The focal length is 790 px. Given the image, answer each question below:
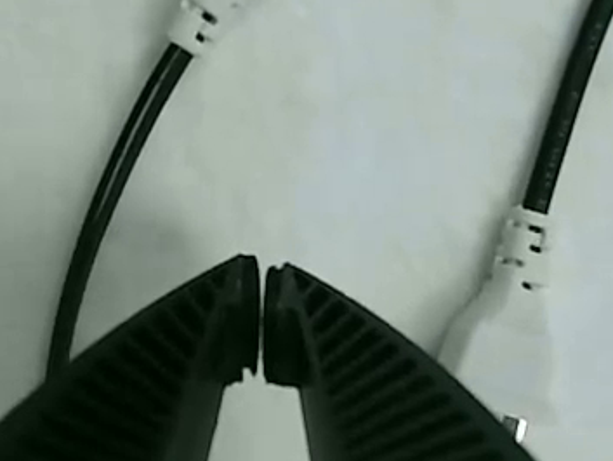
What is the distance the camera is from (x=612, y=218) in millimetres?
166

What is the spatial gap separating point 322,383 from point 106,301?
0.202ft

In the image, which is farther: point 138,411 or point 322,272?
point 322,272

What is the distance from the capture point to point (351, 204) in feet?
0.510

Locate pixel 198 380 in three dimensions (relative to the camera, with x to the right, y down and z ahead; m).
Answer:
(-0.014, 0.020, 0.105)

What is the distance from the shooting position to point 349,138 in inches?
6.09

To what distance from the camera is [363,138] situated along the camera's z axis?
0.155 m

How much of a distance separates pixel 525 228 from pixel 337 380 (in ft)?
0.231

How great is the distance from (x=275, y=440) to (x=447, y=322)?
41 mm

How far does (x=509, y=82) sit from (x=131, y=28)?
7.6cm

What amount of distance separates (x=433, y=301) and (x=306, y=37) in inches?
2.29

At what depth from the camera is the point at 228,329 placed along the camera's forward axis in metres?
0.117

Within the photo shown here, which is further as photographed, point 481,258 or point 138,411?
point 481,258

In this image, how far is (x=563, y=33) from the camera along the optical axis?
0.529 feet

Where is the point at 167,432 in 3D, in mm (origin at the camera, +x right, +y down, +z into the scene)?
(-16, 23, 94)

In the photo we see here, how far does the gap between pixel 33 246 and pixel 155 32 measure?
0.151 ft

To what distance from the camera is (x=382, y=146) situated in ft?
0.511

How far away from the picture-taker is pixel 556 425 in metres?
0.167

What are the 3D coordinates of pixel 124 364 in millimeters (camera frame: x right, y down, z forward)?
(-24, 17, 103)

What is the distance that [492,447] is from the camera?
9.1cm
